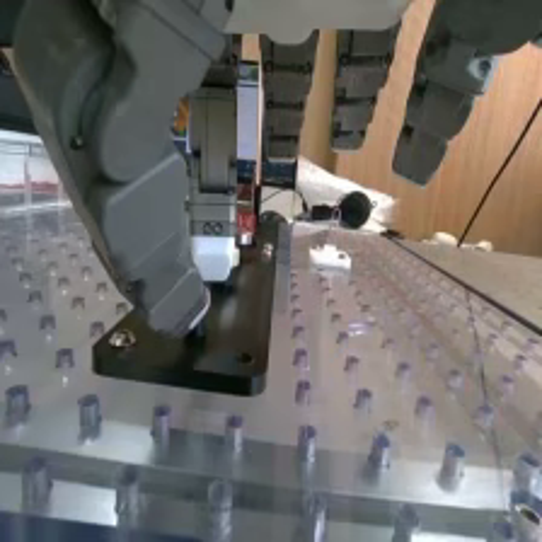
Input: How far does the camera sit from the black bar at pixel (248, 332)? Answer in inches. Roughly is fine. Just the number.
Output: 6
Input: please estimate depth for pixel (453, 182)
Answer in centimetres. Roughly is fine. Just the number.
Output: 282
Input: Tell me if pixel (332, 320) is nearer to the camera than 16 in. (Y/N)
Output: Y
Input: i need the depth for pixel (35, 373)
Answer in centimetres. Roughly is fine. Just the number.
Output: 12
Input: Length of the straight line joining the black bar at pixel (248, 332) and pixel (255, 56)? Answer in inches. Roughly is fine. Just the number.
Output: 119
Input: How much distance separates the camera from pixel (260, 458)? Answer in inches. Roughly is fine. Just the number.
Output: 4
